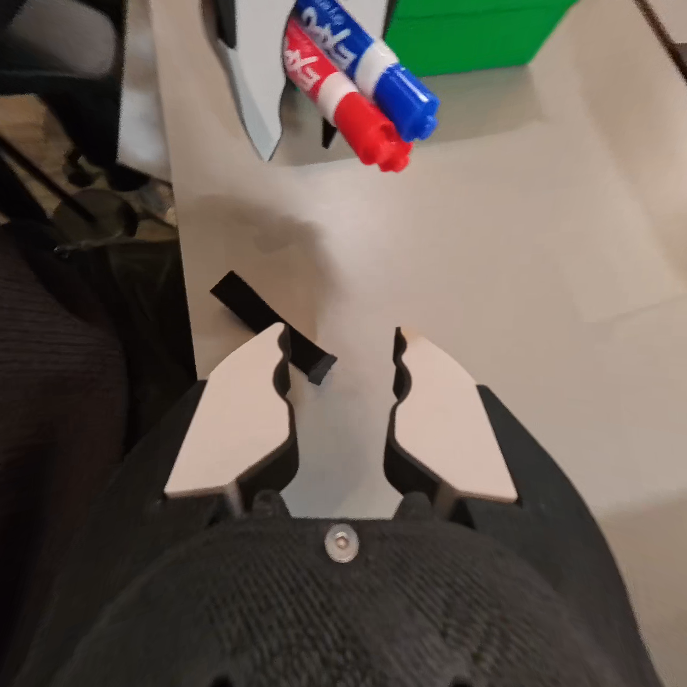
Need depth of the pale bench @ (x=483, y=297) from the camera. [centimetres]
About 24.4cm from the camera.
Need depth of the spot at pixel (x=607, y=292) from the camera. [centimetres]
About 25.9cm from the camera.
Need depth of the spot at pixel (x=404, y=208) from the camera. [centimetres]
About 25.7cm from the camera.
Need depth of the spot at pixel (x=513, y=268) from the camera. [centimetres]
About 25.4cm from the camera.
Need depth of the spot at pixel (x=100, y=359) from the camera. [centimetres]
About 20.3cm from the camera.
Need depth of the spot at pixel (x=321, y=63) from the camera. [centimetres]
About 12.4cm from the camera.
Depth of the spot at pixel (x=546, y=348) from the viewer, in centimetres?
It's 23.9cm away.
